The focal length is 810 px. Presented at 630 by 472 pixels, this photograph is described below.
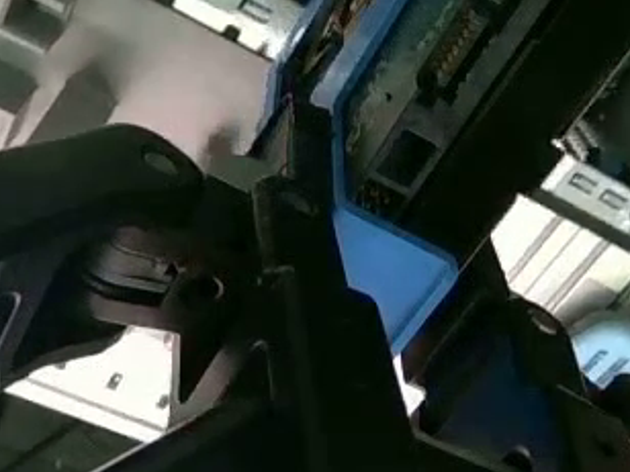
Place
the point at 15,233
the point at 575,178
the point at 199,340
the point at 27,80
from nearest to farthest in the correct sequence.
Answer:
1. the point at 15,233
2. the point at 199,340
3. the point at 575,178
4. the point at 27,80

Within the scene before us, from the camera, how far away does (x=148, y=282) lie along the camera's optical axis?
11.1cm

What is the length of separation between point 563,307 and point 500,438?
476mm

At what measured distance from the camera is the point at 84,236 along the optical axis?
0.10 m

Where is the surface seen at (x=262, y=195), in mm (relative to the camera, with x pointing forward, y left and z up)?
(119, 8, 6)

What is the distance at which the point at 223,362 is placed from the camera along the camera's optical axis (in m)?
0.10

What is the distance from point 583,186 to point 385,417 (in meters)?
0.25

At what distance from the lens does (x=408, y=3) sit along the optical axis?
0.15 metres

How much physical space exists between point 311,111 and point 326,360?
7.7cm

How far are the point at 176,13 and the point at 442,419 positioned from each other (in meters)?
0.37

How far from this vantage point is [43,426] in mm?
1702

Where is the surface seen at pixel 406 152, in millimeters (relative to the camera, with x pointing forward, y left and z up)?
(129, -15, 13)

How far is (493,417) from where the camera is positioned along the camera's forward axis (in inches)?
4.56

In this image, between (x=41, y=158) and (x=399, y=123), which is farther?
(x=399, y=123)

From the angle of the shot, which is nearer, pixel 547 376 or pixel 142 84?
pixel 547 376

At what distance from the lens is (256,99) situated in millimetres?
471

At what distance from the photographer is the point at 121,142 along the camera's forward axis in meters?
0.11

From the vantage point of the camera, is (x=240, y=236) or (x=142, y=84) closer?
(x=240, y=236)

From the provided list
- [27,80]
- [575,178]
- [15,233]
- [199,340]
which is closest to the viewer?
[15,233]

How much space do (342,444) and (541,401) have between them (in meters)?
0.04

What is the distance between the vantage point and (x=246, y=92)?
1.539ft

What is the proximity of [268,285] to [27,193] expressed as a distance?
3.0cm

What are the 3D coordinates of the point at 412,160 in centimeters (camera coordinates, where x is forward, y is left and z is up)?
(12.9, -1.6, 1.2)
